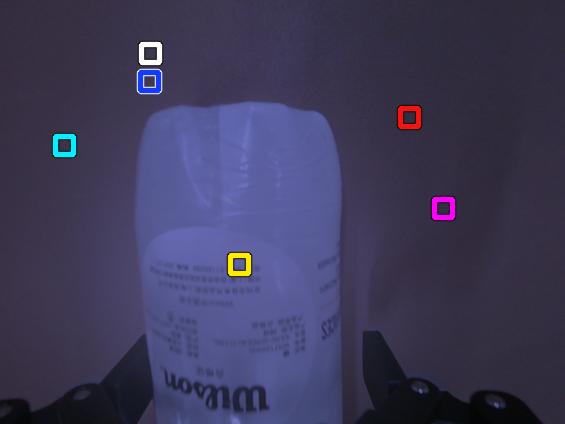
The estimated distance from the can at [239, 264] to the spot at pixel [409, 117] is 11 cm.
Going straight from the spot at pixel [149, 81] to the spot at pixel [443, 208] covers 15 cm.
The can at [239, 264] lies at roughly 10 cm from the camera.
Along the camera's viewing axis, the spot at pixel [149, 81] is 16 cm out.
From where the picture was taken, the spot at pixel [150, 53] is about 16 cm away.
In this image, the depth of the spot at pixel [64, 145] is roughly 17 cm.
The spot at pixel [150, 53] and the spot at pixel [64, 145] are 7 cm apart.
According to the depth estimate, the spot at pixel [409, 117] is 16 cm from the camera.
